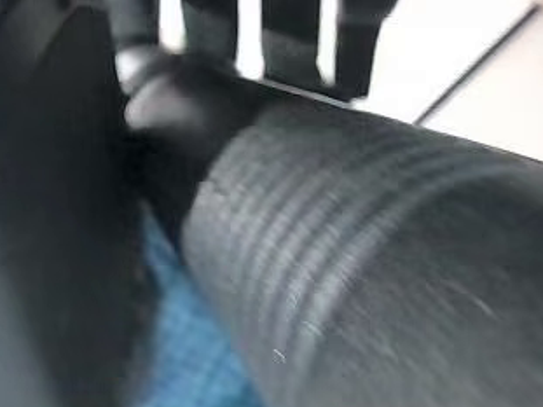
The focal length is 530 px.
Q: What's the z-distance of the spot at (79, 261) from the camera? Roughly is fine.
A: Roughly 81 mm from the viewpoint.
Q: how far between the spot at (440, 201) and the spot at (364, 406)
Roughly is fine.
A: Looks like 24 mm.
Q: how far apart the spot at (79, 261) and the spot at (27, 138)
Roughly is fine.
A: Approximately 23 mm.
Q: Under 110 mm from the camera, the spot at (468, 385)? (yes/no)
A: Yes.
Q: How much distance lies between the spot at (247, 261) and the spot at (468, 385), point to point? Roughly is fine.
A: Somewhere around 32 mm.
Q: What's the distance to the spot at (247, 261) from the camera position? Roughly is fine.
A: The depth is 75 mm.
Q: please estimate depth for the spot at (292, 379)
Roughly is fine.
A: It's about 68 mm away.
